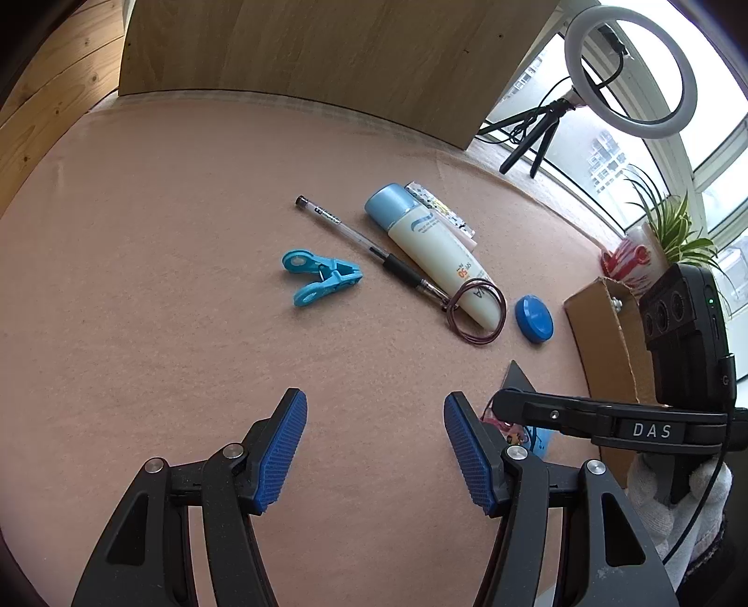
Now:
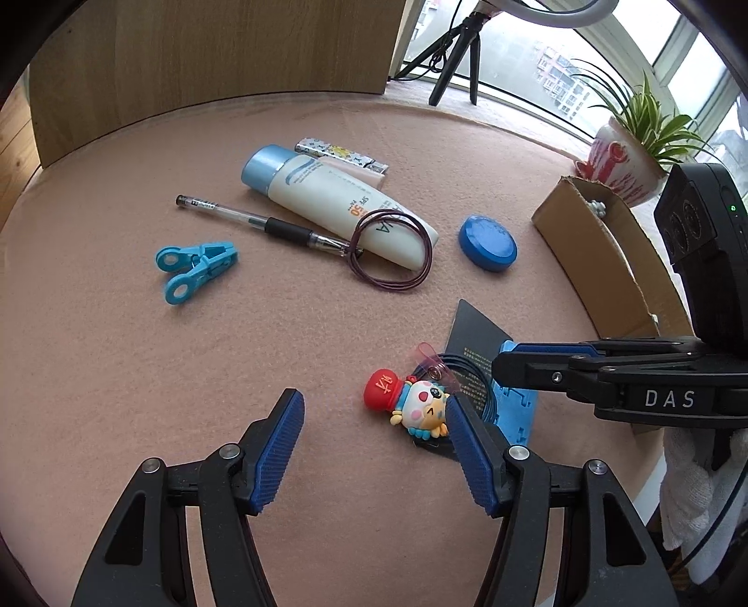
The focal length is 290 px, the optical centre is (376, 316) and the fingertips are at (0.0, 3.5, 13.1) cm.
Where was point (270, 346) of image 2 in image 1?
[382, 367]
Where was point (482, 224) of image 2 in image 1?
[534, 303]
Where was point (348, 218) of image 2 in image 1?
[454, 277]
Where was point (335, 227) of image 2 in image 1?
[440, 279]
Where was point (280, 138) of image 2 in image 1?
[387, 170]
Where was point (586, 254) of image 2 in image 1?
[599, 342]
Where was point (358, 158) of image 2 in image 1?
[454, 218]
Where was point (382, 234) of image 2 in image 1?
[476, 298]
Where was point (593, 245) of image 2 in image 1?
[606, 335]
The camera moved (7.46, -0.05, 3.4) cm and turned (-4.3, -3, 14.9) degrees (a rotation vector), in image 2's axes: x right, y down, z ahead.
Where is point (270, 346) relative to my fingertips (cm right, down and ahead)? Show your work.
In image 1: (382, 367)
Lens distortion: small
With the camera's turn undone = (382, 367) rotated by (4.3, 3, -14.9) degrees = (407, 340)
Parallax in x = 407 − 270 = 137 px
Pixels from centre = 407 − 376 = 31 px
Depth = (focal length × move right − pixels from centre × move ahead) / parallax = (290 × 7.46 − 31 × 3.4) / 137 = (2163.4 − 105.4) / 137 = 2058 / 137 = 15.0 cm
Right of the camera ≈ -5.8 cm
Down from the camera ≈ 1.6 cm
From the fingertips = (right, down, depth) − fingertips = (-5.8, 1.6, 15.0) − (0.0, 3.5, 13.1) = (-5.8, -1.9, 1.9) cm
Would the fingertips close on that exact spot? no
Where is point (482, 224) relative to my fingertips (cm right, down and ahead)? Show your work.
In image 1: (534, 303)
Lens distortion: too large to triangulate
Depth ≈ 20.9 cm
Right of the camera ≈ 8.4 cm
Down from the camera ≈ -7.2 cm
From the fingertips = (right, down, depth) − fingertips = (8.4, -7.2, 20.9) − (0.0, 3.5, 13.1) = (8.4, -10.7, 7.8) cm
Would the fingertips close on that exact spot? no
